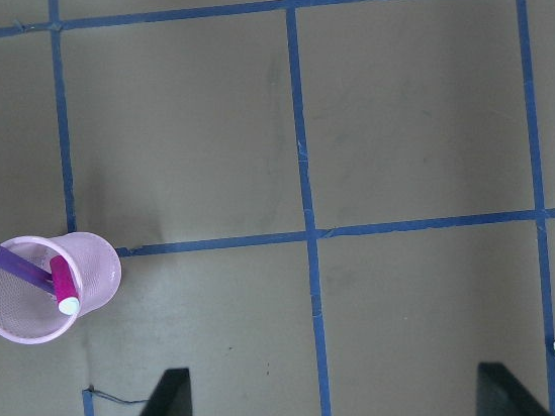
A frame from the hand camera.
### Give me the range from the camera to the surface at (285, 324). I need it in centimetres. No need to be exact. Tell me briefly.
The surface at (285, 324) has a depth from the camera of 49 cm.

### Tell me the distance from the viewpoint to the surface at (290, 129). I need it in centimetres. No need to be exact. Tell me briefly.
The surface at (290, 129) appears at a camera distance of 48 cm.

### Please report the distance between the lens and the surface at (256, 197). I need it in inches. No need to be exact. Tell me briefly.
In camera coordinates, the surface at (256, 197) has a depth of 19 in.

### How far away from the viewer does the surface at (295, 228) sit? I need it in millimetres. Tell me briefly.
The surface at (295, 228) has a depth from the camera of 484 mm.

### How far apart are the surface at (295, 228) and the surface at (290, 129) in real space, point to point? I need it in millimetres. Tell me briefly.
The distance separating the surface at (295, 228) and the surface at (290, 129) is roughly 102 mm.

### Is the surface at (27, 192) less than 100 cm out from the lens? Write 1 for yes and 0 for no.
1

